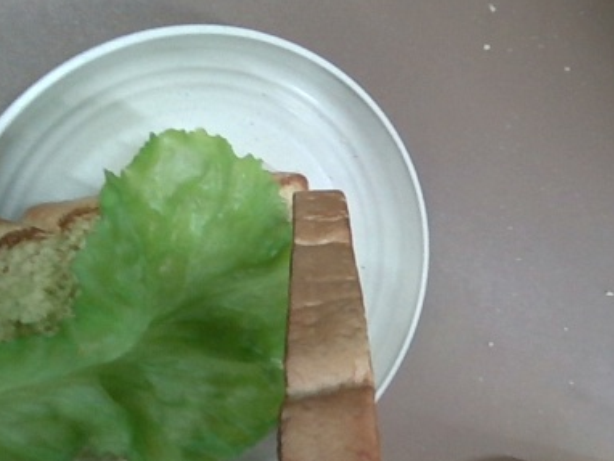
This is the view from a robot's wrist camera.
The green lettuce leaf located at (132, 342) appears at a camera distance of 18.9 centimeters.
Of the spot at pixel (95, 305) and the spot at pixel (319, 445), the one sitting further away is the spot at pixel (95, 305).
The spot at pixel (589, 179) is at a depth of 38.9 centimeters.
Along the camera's viewing axis, the spot at pixel (0, 288) is 20.5 centimeters out.
The spot at pixel (417, 148) has a depth from the camera of 32.2 centimeters.
As the crow flies, the spot at pixel (579, 42) to the green lettuce leaf located at (132, 342) is 30.7 centimeters.
Of the spot at pixel (579, 42) and the spot at pixel (272, 277), the lower depth value goes to the spot at pixel (272, 277).
Between the spot at pixel (0, 288) and the spot at pixel (417, 148), the distance is 20.1 centimeters.
